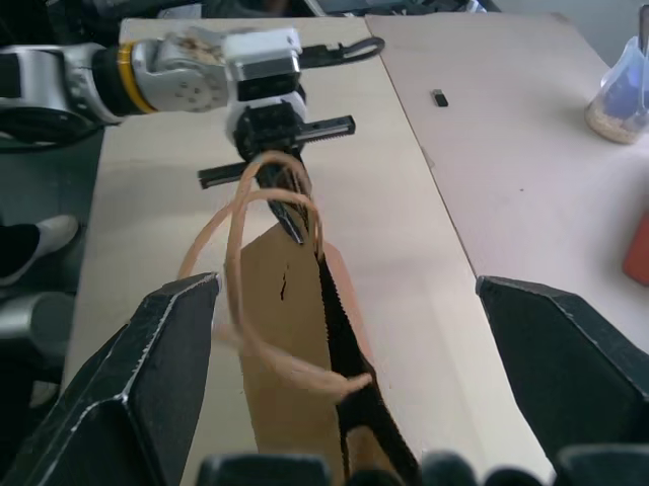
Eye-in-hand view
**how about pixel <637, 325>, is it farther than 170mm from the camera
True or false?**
True.

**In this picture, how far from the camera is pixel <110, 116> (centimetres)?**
34.6

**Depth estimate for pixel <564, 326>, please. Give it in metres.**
0.071

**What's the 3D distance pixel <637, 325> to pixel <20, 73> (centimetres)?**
59.4

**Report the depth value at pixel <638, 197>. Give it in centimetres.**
49.0

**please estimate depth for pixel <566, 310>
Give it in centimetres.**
7.2

